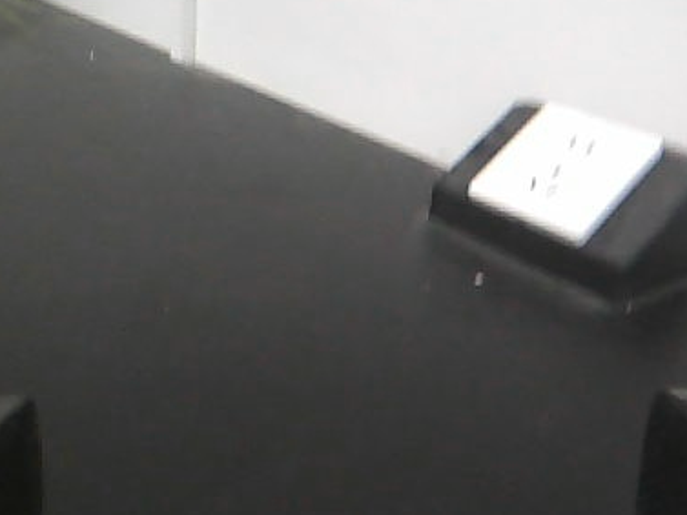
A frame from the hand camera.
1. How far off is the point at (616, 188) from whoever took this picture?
Somewhere near 20.4in.
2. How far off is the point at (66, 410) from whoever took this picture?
Somewhere near 14.7in.
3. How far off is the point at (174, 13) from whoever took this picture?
Somewhere near 36.4in.
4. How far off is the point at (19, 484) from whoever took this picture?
Somewhere near 3.7in.
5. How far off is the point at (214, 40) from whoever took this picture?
Somewhere near 34.7in.
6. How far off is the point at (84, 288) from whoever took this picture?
Somewhere near 18.4in.
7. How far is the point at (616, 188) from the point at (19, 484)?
I get 18.5in.
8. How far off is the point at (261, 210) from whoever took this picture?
It's roughly 22.8in from the lens.
